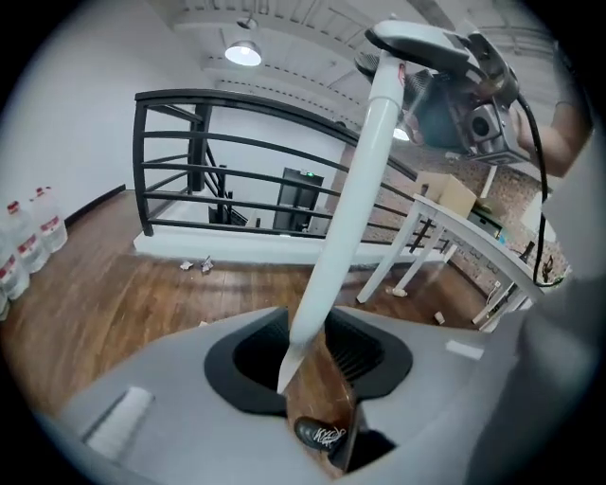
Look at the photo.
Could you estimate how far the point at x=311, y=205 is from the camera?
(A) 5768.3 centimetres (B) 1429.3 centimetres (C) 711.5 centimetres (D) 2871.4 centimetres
(C)
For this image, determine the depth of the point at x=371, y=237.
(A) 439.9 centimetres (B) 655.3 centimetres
(A)
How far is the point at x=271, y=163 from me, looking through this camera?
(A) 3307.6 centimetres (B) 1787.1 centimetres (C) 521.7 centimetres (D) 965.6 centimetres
(C)
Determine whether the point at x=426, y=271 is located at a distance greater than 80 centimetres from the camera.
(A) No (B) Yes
(B)
